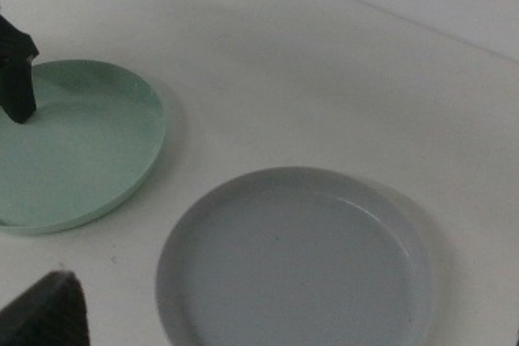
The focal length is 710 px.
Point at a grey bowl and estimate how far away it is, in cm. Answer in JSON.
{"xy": [298, 287], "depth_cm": 48.9}
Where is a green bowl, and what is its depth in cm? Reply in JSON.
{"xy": [54, 145], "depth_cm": 58.9}
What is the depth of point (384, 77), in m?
0.637
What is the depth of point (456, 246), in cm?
51.4
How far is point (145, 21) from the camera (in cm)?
69.9
